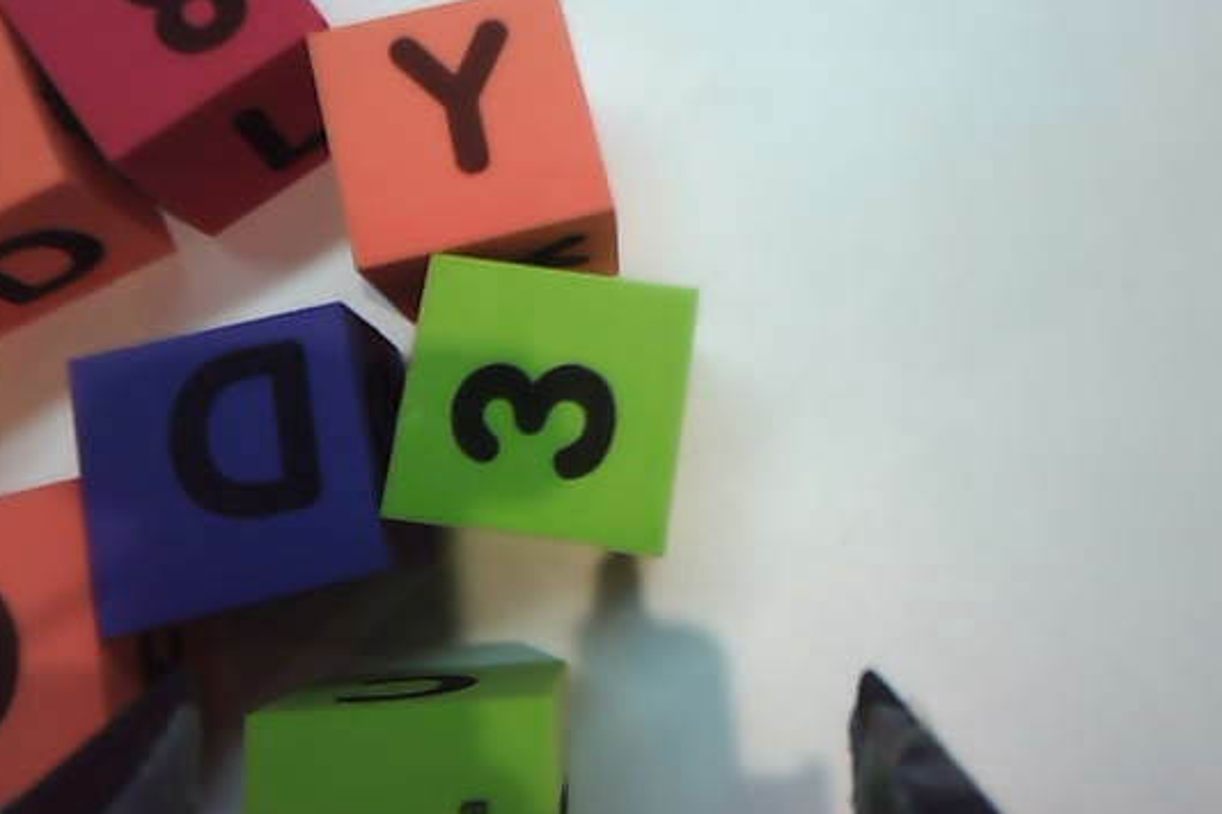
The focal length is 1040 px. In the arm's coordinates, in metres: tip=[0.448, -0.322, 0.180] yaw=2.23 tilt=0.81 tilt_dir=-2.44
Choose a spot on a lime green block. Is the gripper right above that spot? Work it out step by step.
Lime green block: pixel (549, 374)
Going straight down, the gripper lands at: (605, 655)
Error right in the image ≈ -0.009 m
Error up in the image ≈ 0.050 m
Image right, in the arm's axes = (cos(yaw), sin(yaw)) = (cos(2.23), sin(2.23)) = (-0.612, 0.790)
Image up, in the arm's axes = (-sin(yaw), cos(yaw)) = (-0.790, -0.612)
Move = error right × image right + error up × image up = -0.009 × (-0.612, 0.790) + 0.050 × (-0.790, -0.612) = (-0.034, -0.038) m
Goal = tip + move = (0.448, -0.322) + (-0.034, -0.038) = (0.414, -0.360) m
Length of the move = √((-0.034)² + (-0.038)²) = 0.051 m
Lined up (within 0.02 m)? 0.051 ≥ 0.02, so no
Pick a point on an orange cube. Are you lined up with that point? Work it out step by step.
Orange cube: pixel (461, 138)
Going straight down, the gripper lands at: (605, 655)
Error right in the image ≈ -0.028 m
Error up in the image ≈ 0.096 m
Image right, in the arm's axes = (cos(yaw), sin(yaw)) = (cos(2.23), sin(2.23)) = (-0.612, 0.790)
Image up, in the arm's axes = (-sin(yaw), cos(yaw)) = (-0.790, -0.612)
Move = error right × image right + error up × image up = -0.028 × (-0.612, 0.790) + 0.096 × (-0.790, -0.612) = (-0.059, -0.081) m
Goal = tip + move = (0.448, -0.322) + (-0.059, -0.081) = (0.389, -0.403) m
Length of the move = √((-0.059)² + (-0.081)²) = 0.100 m
Lined up (within 0.02 m)? 0.100 ≥ 0.02, so no
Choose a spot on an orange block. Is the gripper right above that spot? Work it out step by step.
Orange block: pixel (3, 221)
Going straight down, the gripper lands at: (605, 655)
Error right in the image ≈ -0.118 m
Error up in the image ≈ 0.080 m
Image right, in the arm's axes = (cos(yaw), sin(yaw)) = (cos(2.23), sin(2.23)) = (-0.612, 0.790)
Image up, in the arm's axes = (-sin(yaw), cos(yaw)) = (-0.790, -0.612)
Move = error right × image right + error up × image up = -0.118 × (-0.612, 0.790) + 0.080 × (-0.790, -0.612) = (0.009, -0.142) m
Goal = tip + move = (0.448, -0.322) + (0.009, -0.142) = (0.457, -0.464) m
Length of the move = √(0.009² + (-0.142)²) = 0.142 m
Lined up (within 0.02 m)? 0.142 ≥ 0.02, so no
